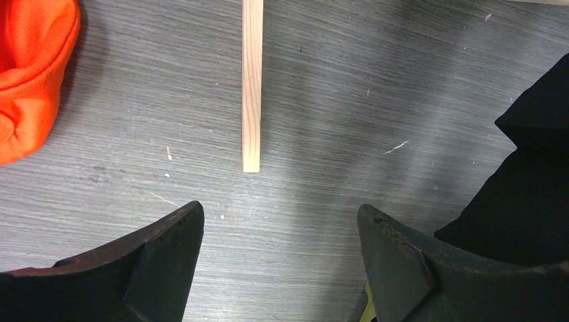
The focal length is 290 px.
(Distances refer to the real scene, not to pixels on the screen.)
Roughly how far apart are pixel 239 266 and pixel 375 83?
195 millimetres

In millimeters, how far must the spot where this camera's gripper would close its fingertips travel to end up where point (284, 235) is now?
119

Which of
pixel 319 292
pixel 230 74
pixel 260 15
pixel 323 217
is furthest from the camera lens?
pixel 319 292

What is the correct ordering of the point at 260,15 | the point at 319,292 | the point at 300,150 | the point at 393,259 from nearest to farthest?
the point at 393,259 < the point at 260,15 < the point at 300,150 < the point at 319,292

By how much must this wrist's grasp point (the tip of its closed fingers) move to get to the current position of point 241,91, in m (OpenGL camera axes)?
(-0.029, 0.070, -0.064)

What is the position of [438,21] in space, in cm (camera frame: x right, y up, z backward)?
(11.9, 11.0, -22.2)

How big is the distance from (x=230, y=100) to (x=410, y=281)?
6.71 inches

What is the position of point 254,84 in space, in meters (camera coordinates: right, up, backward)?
(-0.020, 0.054, -0.197)

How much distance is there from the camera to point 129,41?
0.627 feet

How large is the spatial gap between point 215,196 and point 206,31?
0.405ft

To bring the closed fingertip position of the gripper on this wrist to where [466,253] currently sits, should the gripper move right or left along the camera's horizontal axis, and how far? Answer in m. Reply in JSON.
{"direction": "right", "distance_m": 0.056}

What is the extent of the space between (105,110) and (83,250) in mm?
117

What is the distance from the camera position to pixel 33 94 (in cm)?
15.4

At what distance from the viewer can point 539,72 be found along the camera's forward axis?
0.25 m

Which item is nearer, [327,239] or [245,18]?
[245,18]

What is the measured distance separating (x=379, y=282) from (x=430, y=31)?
0.658ft

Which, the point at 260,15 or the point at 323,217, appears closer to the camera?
the point at 260,15

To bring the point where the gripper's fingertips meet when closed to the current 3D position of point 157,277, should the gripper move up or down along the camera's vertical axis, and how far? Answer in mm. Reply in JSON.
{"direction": "down", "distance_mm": 19}

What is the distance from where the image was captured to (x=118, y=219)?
228mm

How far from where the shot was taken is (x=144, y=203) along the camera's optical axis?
0.747 ft

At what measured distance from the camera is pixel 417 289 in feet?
0.27

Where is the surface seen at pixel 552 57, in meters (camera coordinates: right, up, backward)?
(0.232, 0.092, -0.249)

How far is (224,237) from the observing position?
0.25 metres

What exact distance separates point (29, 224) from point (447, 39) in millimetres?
354

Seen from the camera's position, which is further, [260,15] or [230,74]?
[230,74]

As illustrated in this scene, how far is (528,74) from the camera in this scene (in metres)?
0.25

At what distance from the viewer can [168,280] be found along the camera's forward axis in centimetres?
10.1
